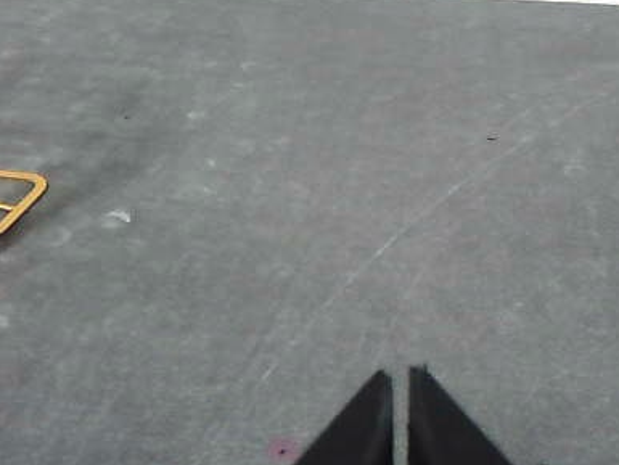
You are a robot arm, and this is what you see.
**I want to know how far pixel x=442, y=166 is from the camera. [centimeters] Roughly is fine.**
41 cm.

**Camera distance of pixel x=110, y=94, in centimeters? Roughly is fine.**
48 cm.

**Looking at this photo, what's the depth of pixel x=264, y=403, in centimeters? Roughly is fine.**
27 cm.

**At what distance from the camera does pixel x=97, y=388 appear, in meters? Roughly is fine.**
0.28 m.

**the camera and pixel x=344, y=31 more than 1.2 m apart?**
Nope.

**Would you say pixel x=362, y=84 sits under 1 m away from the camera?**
Yep.

